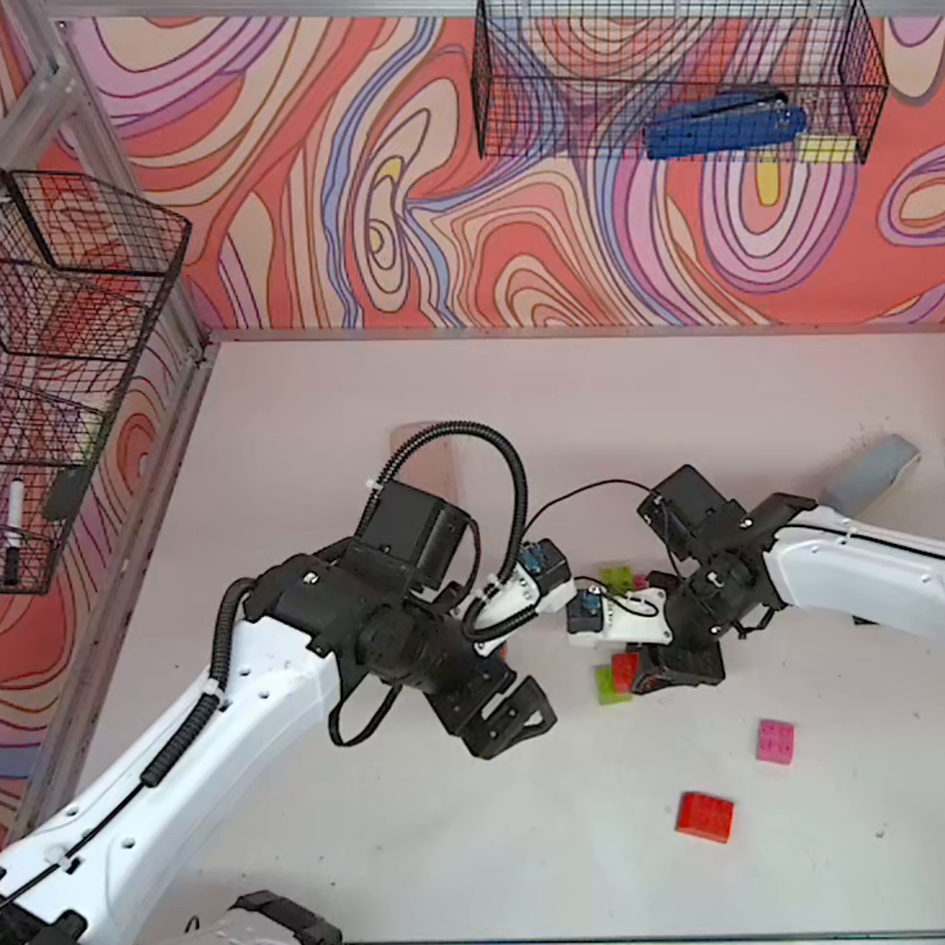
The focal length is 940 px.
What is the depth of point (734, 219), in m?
1.143
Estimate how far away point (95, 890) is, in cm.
41.5
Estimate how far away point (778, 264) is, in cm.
119.7
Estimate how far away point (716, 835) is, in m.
0.830
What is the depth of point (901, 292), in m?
1.223
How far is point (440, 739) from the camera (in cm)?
68.5
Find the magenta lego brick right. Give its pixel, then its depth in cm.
(775, 741), 87.3 cm
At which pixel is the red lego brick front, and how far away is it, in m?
(714, 818), 0.831 m
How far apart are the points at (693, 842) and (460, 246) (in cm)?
72.3
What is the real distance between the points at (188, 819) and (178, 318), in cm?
88.6
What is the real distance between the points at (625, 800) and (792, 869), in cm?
15.6
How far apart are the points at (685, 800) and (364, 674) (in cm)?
40.1
